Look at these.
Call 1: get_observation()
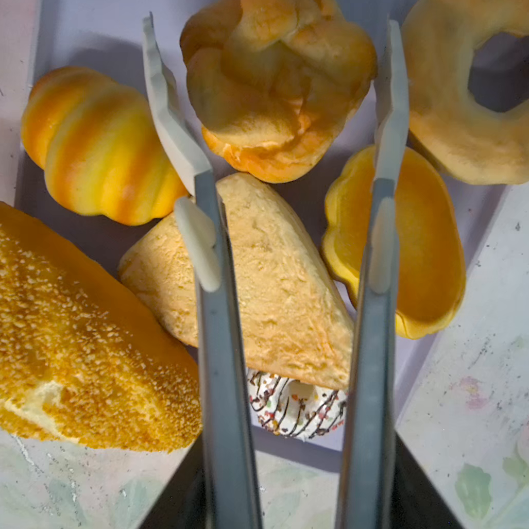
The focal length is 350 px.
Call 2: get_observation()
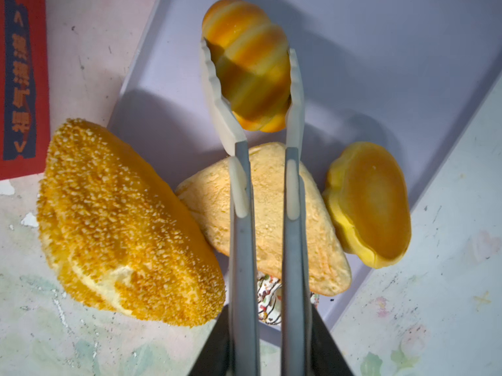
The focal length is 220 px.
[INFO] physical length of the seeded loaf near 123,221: 15.1 centimetres
